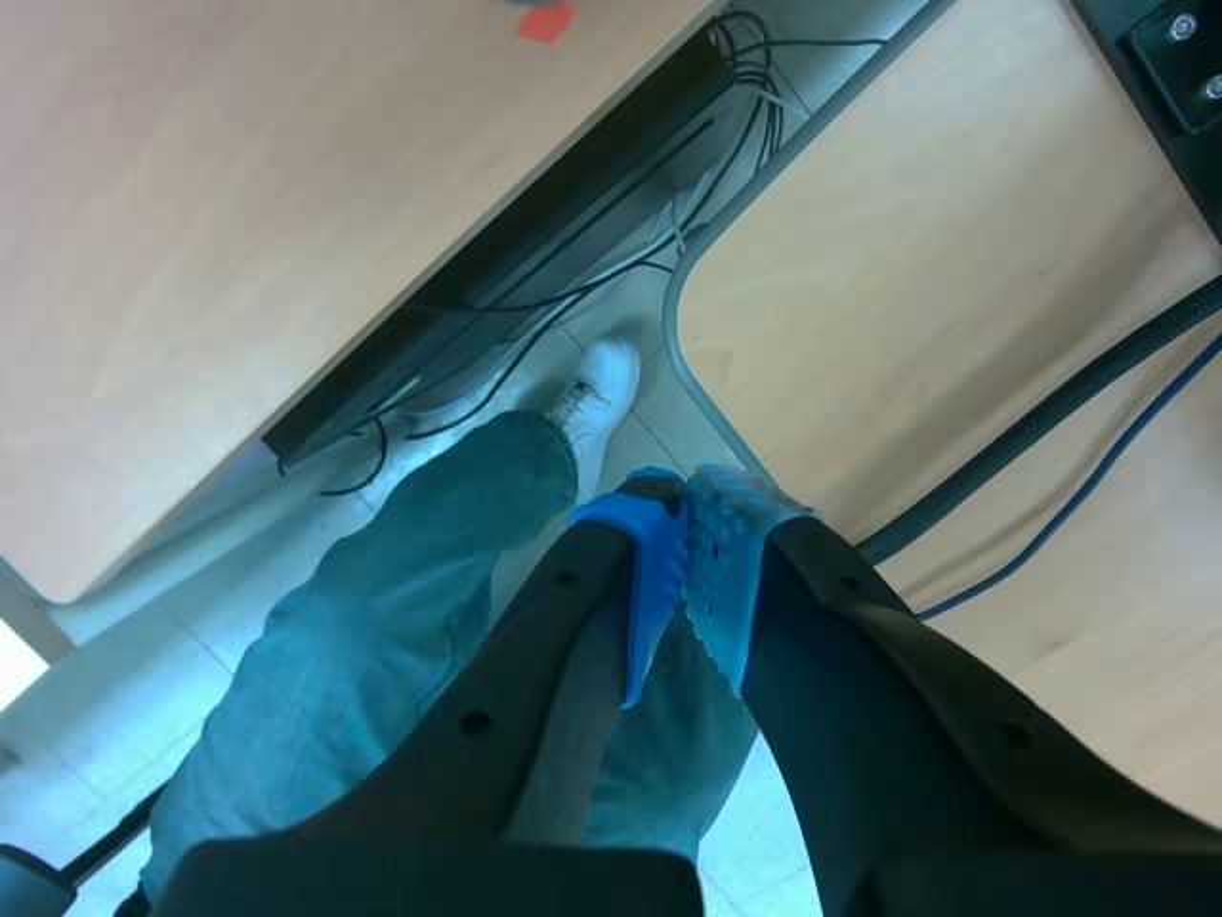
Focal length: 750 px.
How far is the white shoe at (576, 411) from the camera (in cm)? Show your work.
Real size ≈ 9.3 cm
Opposite edges: (556, 403), (614, 427)
Size in the image = √((614 − 556)² + (427 − 403)²) = 63 px
Depth = focal length × real size ÷ size in the image = 750 × 9.3 ÷ 63 = 110.7 cm
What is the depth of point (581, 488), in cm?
112.3
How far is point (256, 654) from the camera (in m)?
0.735
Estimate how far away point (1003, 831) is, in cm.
6.0
